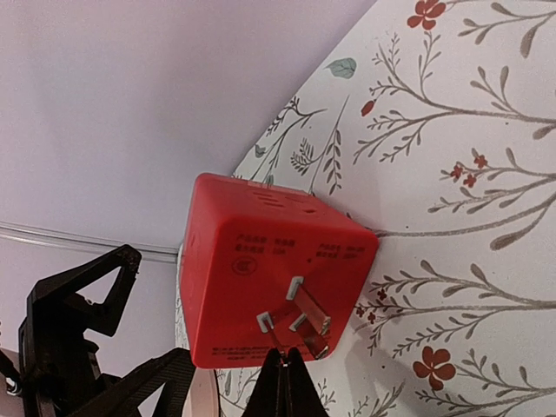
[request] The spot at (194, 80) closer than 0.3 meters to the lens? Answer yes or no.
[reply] Yes
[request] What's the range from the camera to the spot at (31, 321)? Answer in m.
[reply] 0.124 meters from the camera.
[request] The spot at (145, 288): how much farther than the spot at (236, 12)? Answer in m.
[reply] Depth difference is 0.456 meters.
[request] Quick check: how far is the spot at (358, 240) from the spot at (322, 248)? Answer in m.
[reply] roughly 0.014 meters
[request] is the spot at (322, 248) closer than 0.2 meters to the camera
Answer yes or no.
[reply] Yes
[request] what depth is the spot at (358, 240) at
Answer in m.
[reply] 0.097 meters from the camera.
